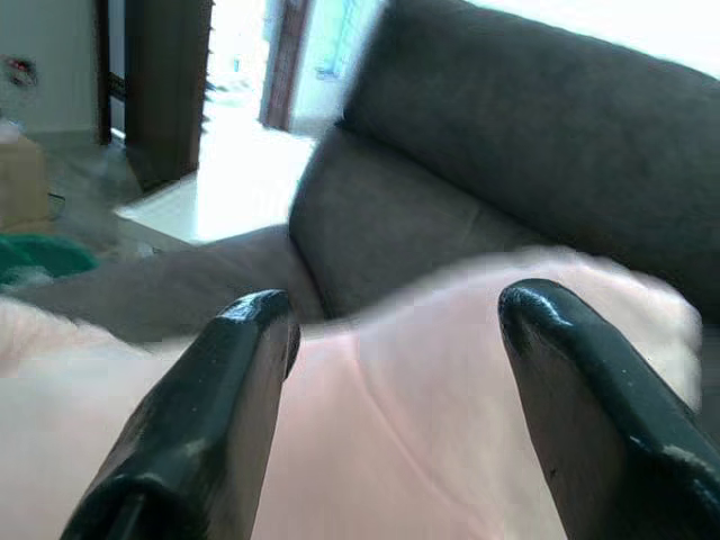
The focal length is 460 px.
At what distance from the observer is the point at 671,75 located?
18.46 inches

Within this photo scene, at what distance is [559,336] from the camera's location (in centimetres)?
7.4

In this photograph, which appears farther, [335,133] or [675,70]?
[335,133]

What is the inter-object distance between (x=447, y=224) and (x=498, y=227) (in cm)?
6.2

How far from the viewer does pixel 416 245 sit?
1.882 ft

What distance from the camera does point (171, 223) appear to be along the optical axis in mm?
1030

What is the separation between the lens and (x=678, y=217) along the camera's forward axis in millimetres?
447

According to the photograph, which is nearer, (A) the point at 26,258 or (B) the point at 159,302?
(B) the point at 159,302

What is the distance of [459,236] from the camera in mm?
561

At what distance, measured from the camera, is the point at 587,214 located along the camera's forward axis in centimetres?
48.9

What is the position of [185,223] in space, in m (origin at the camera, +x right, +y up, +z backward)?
(-0.407, 0.088, -1.046)

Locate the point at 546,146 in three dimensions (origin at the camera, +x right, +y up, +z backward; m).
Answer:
(0.202, 0.125, -0.493)

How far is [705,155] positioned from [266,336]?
1.680 ft

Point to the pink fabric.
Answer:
(395,428)

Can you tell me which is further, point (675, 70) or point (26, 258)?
point (26, 258)

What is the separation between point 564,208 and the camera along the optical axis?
500mm

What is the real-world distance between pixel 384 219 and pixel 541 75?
0.244m

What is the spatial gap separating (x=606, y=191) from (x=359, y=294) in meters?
0.311
